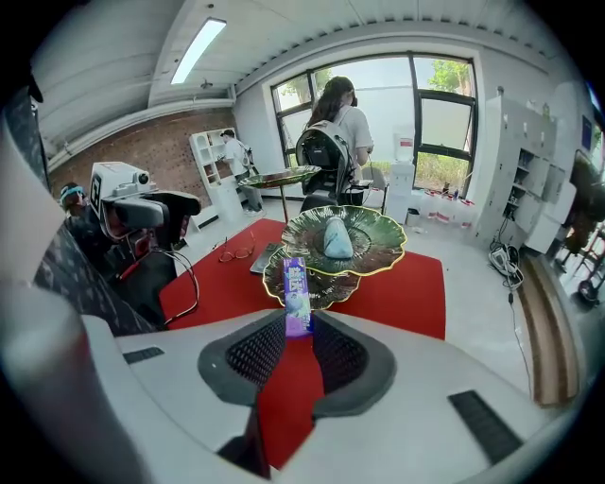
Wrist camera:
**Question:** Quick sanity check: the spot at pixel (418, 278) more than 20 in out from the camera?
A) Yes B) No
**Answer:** B

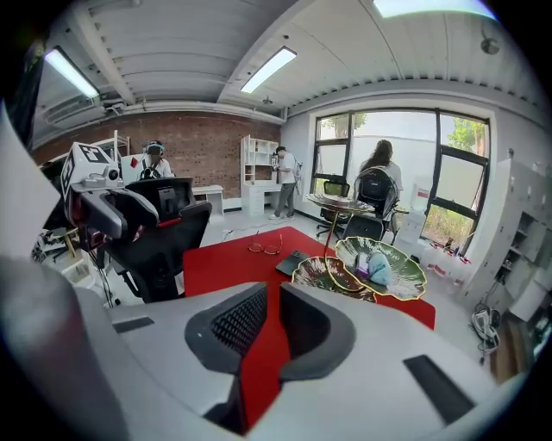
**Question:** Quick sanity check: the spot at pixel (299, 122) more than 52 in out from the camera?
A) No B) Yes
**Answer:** B

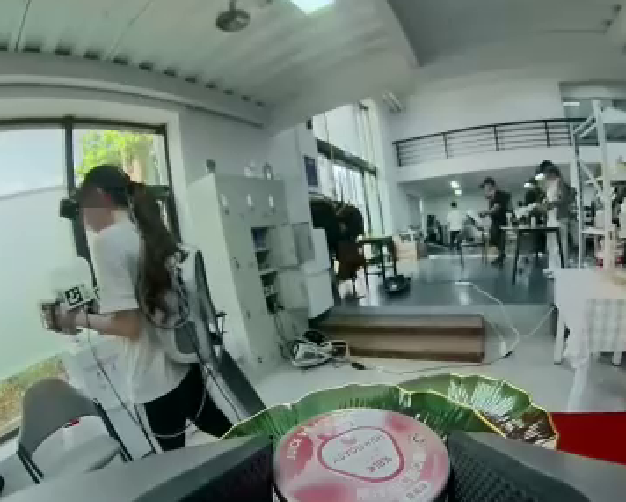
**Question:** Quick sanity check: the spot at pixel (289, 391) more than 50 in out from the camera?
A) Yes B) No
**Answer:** A

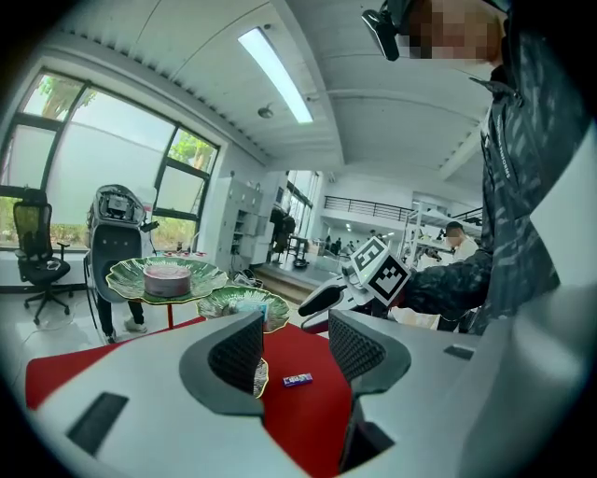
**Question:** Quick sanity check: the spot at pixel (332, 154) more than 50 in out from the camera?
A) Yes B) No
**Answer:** A

